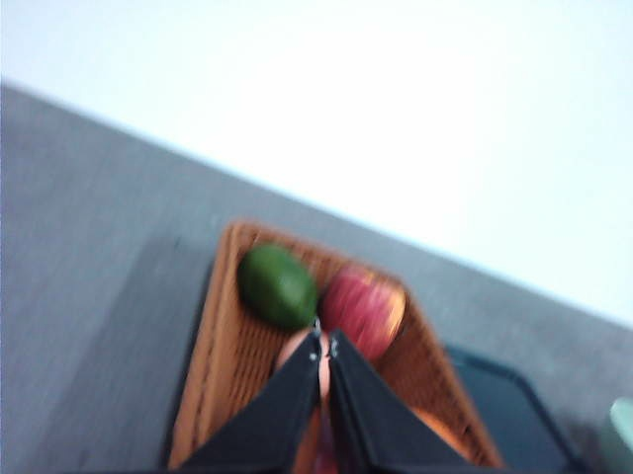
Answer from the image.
Comparing how far the dark green fruit seen at (278, 284) and the basket seen at (223, 337) are from the camera, the farther is the dark green fruit.
Comparing how far the red apple seen at (363, 311) and the spot at (492, 191) are from the camera, the farther is the spot at (492, 191).
Comparing how far the spot at (85, 447) and the spot at (380, 121) are from the camera, the farther is the spot at (380, 121).
